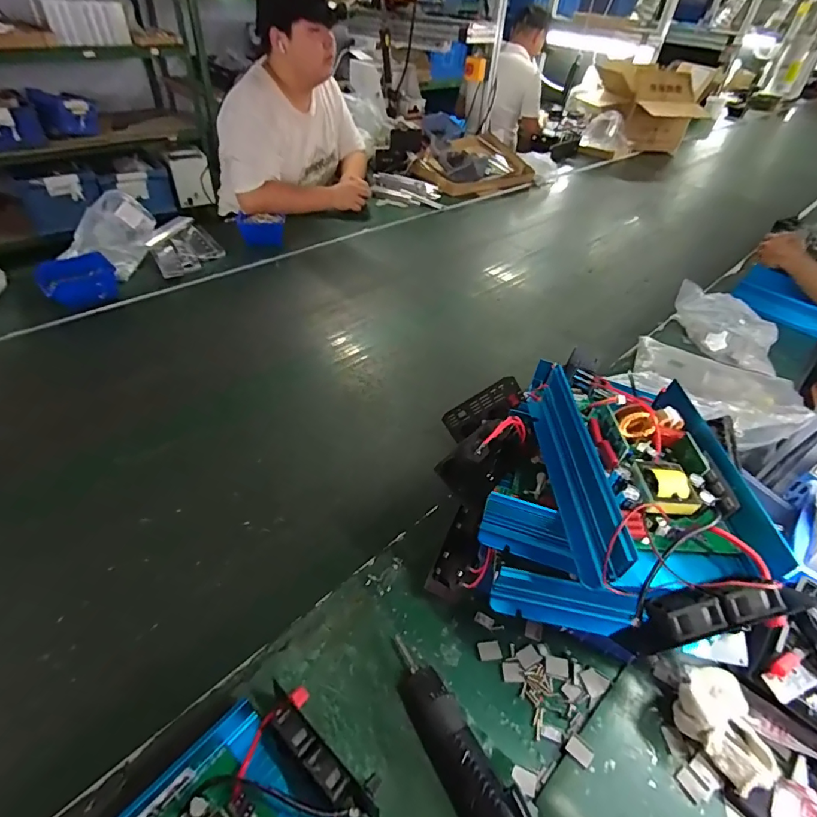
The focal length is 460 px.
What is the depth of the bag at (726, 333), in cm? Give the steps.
Edges: (674, 302), (777, 339)
Real span ~ 24.2 cm
Apparent span = sqrt((777 - 674)**2 + (339 - 302)**2) = 109 px
Distance = focal length * real span / apparent span = 460 * 24.2 / 109 = 102.1 cm
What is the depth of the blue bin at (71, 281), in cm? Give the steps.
Edges: (36, 284), (115, 269)
Real span ~ 18.1 cm
Apparent span = sqrt((115 - 36)**2 + (284 - 269)**2) = 80 px
Distance = focal length * real span / apparent span = 460 * 18.1 / 80 = 104.1 cm
